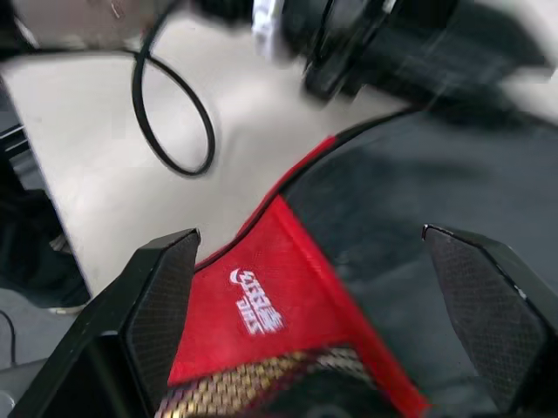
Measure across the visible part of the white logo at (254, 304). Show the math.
Real size: about 3.8 cm
Opposite edges: (235, 269), (269, 332)
Apparent size = sqrt((269 - 235)^2 + (332 - 269)^2) = 72 px
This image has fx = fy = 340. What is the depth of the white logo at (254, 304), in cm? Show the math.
Depth = focal length * real size / apparent size = 340 * 3.8 / 72 = 17.9 cm
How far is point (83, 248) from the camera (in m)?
0.24
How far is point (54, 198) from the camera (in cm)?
26.1
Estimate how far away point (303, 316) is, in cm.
17.1
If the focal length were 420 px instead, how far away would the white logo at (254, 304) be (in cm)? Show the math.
Depth = focal length * real size / apparent size = 420 * 3.8 / 72 = 22.2 cm
